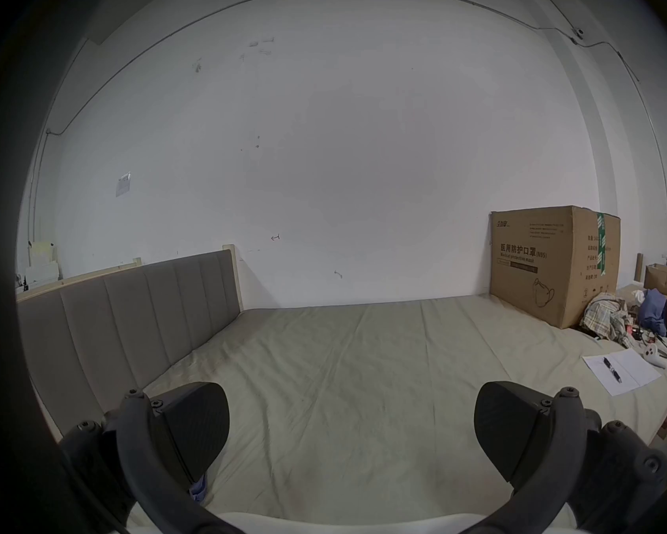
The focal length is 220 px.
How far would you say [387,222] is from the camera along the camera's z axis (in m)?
1.143

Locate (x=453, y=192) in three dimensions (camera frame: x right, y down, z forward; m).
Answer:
(0.656, -0.421, 1.081)

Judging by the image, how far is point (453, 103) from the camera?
0.971 meters

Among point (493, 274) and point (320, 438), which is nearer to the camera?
point (320, 438)

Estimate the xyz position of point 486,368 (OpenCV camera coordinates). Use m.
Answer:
(0.419, 0.279, 0.478)

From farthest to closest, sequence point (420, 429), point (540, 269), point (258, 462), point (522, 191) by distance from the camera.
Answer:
point (522, 191), point (540, 269), point (420, 429), point (258, 462)

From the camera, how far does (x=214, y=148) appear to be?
45.42 inches

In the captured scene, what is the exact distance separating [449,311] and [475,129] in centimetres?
107.6

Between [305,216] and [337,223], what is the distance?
0.171 metres

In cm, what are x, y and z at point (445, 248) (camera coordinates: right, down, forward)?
(61.8, -10.5, 113.6)

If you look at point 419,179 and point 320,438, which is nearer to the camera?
point 320,438

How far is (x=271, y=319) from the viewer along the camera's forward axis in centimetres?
104.8

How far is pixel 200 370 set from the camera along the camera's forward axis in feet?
1.951

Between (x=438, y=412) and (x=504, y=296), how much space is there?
956 millimetres

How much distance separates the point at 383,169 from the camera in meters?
1.099

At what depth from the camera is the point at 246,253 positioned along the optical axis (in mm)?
1230

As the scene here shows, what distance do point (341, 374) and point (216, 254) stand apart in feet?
2.706

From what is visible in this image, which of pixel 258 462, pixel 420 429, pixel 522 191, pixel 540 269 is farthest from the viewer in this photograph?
pixel 522 191

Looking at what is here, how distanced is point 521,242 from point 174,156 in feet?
6.996

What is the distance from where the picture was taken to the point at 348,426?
0.378 meters

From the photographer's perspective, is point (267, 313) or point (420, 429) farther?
point (267, 313)

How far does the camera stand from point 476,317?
0.827 meters

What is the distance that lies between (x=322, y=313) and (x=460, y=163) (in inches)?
44.09
